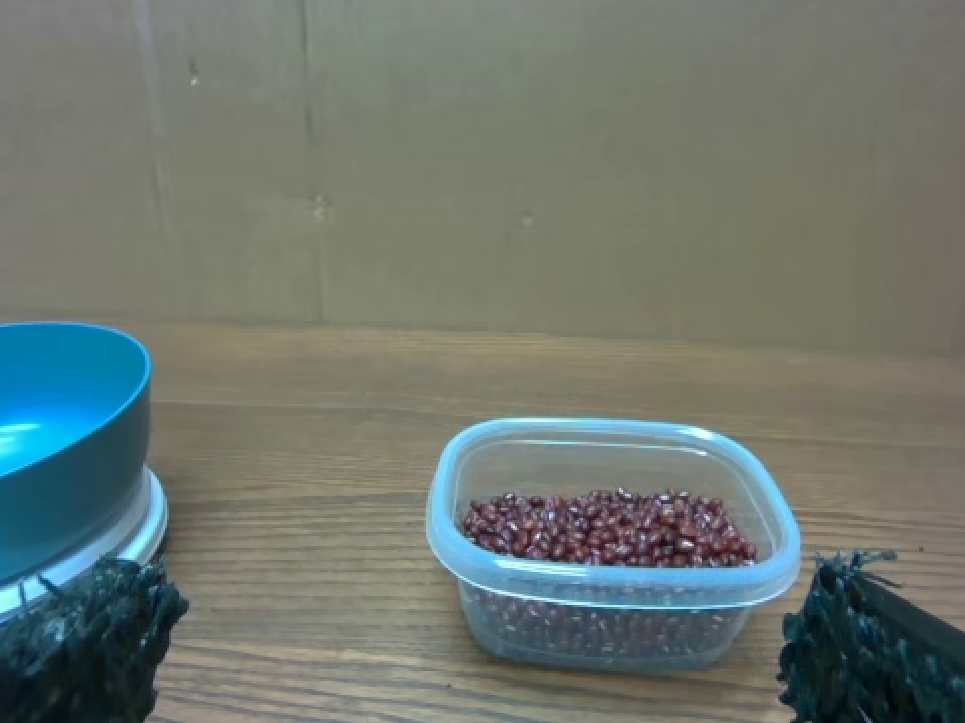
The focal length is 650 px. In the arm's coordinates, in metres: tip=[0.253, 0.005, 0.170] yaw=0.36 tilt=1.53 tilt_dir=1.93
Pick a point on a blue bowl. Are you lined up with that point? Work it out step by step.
Blue bowl: pixel (1, 410)
Where the gripper would land if lowered vertically: below the picture
Error right in the picture ≈ -0.275 m
Error up in the picture ≈ 0.242 m
Picture right, in the arm's axes = (cos(yaw), sin(yaw)) = (cos(0.36), sin(0.36)) = (0.936, 0.352)
Picture up, in the arm's axes = (-sin(yaw), cos(yaw)) = (-0.352, 0.936)
Move = error right · picture right + error up · picture up = -0.275 · (0.936, 0.352) + 0.242 · (-0.352, 0.936) = (-0.343, 0.130) m
New position = tip + move = (0.253, 0.005) + (-0.343, 0.130) = (-0.090, 0.135) m
Distance to move = √((-0.343)² + 0.130²) = 0.367 m
Lined up (within 0.02 m)? 0.367 ≥ 0.02, so no
